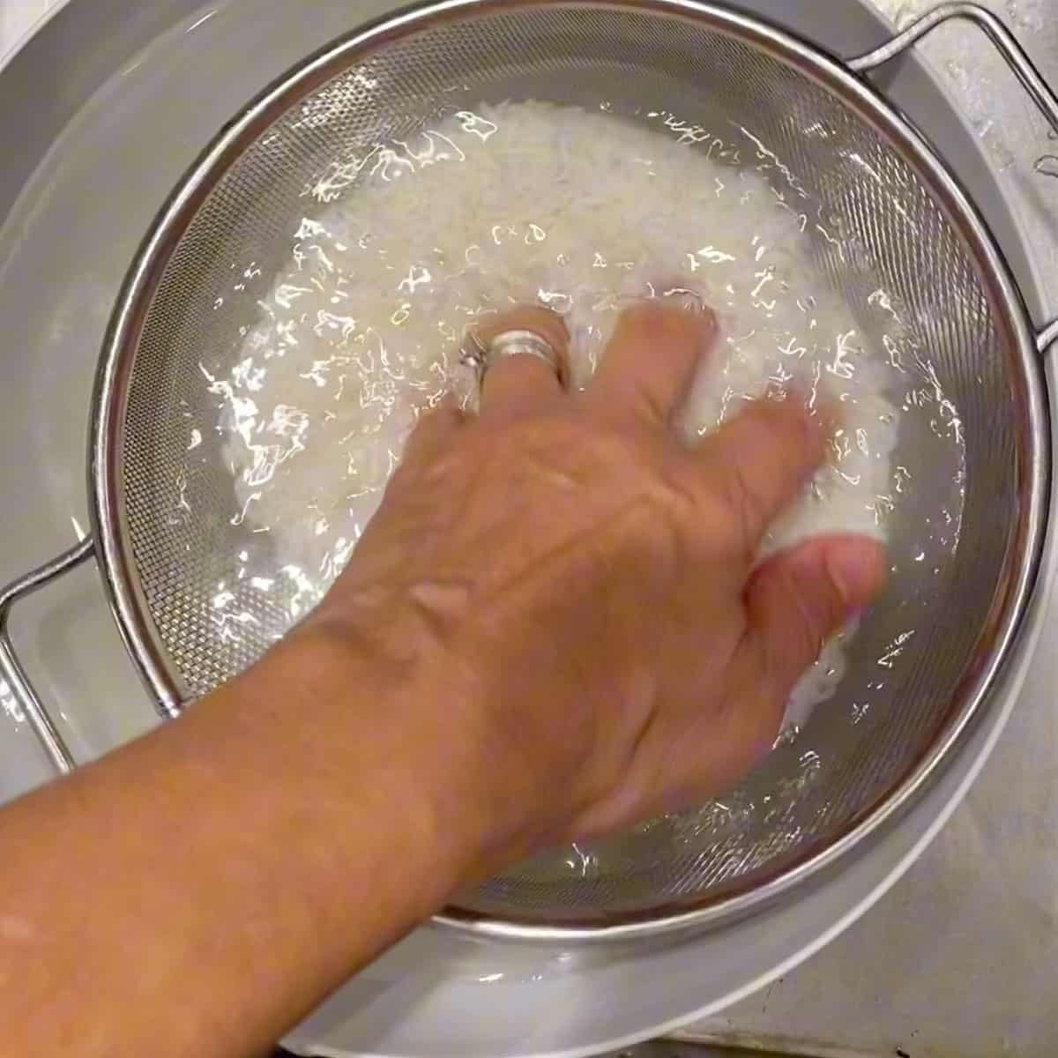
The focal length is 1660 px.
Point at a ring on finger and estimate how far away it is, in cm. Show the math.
Pixel: (511, 349)
Endpoints: (464, 348), (561, 354)
Size in the image = √((561 - 464)² + (354 - 348)²) = 97 px
Real size ≈ 2.2 cm
Distance from the camera = focal length × real size / size in the image = 1660 × 2.2 / 97 = 37.6 cm
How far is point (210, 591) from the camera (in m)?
0.392
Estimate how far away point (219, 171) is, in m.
0.369
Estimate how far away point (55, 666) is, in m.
0.388
